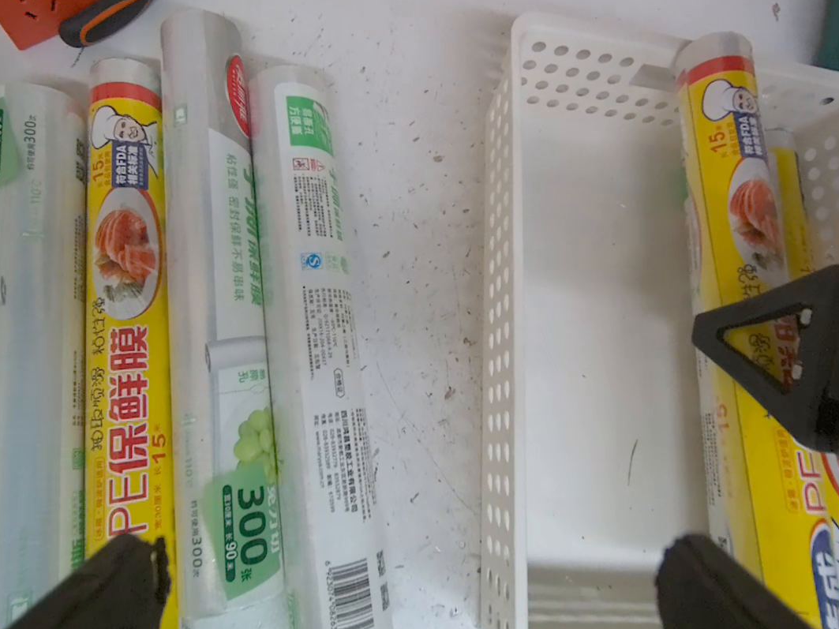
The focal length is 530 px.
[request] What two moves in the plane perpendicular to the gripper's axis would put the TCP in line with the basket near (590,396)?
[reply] 11 centimeters to the right and 14 centimeters down
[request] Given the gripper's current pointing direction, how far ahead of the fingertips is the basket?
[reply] About 20 centimeters
